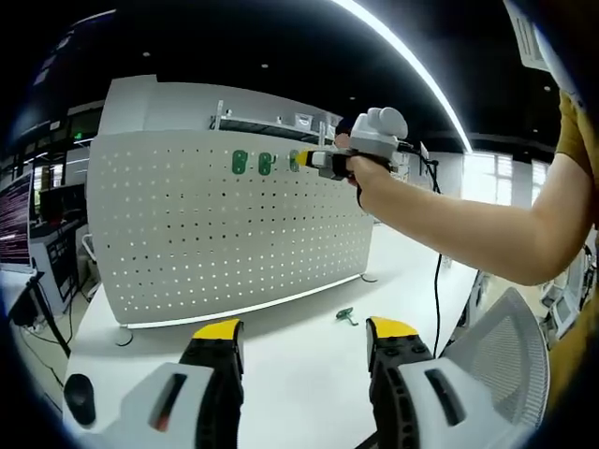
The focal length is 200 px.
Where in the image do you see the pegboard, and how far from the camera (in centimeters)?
[234, 235], 35.6 centimeters

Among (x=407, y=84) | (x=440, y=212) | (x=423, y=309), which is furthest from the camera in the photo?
(x=407, y=84)

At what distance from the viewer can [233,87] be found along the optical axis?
7.702ft

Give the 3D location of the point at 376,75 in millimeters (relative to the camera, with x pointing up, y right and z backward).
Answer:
(2253, 1078, -2108)

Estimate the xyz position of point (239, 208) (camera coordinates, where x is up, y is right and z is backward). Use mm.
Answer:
(38, -118, -350)

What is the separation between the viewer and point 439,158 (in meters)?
4.59

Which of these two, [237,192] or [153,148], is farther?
[237,192]

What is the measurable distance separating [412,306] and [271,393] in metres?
0.40

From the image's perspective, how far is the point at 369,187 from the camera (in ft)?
0.76

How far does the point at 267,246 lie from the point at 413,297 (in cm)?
42.4

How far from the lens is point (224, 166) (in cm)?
31.6

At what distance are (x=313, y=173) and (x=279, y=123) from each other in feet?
7.59

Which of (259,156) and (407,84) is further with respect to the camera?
(407,84)

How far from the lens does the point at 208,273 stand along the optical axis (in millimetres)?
339

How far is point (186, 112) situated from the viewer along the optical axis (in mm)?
2062

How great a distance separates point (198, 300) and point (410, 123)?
488.7 cm

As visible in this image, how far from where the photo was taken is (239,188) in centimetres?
34.2

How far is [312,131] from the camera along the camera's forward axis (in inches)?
104.61
